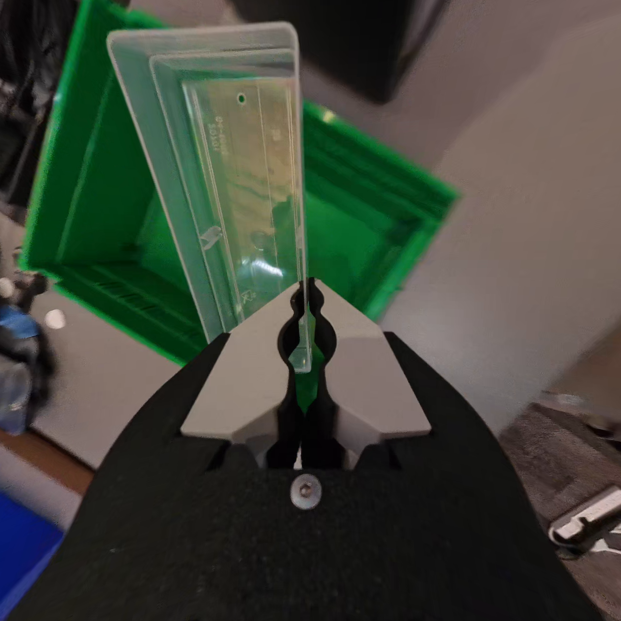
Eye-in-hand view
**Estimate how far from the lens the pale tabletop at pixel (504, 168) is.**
242mm.

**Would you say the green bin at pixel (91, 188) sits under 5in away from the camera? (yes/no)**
No.

